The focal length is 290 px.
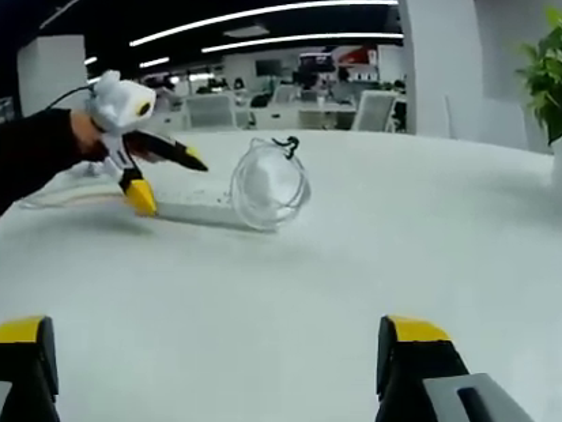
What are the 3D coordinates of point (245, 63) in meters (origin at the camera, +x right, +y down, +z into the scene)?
(-0.548, -2.683, 4.741)

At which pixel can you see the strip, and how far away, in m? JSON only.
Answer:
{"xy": [193, 207], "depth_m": 0.339}

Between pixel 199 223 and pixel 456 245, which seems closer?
pixel 456 245

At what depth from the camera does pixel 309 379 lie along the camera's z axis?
15.1cm

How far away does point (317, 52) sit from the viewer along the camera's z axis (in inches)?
184.87

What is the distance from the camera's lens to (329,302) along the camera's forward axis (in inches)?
8.43

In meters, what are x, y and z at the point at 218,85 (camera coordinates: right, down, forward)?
(-1.087, -2.335, 4.885)

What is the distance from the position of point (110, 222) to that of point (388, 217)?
37.0 cm

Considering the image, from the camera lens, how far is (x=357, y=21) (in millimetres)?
4245

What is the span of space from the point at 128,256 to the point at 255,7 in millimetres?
5061

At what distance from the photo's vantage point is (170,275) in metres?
0.25

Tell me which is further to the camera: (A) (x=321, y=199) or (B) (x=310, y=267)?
(A) (x=321, y=199)

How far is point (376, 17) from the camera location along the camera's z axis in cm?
413.9

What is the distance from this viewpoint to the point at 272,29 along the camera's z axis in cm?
450.3

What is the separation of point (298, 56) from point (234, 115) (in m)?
3.19

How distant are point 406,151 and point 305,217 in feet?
1.54

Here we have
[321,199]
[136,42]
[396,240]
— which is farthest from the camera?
[136,42]

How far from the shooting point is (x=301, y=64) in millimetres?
4816
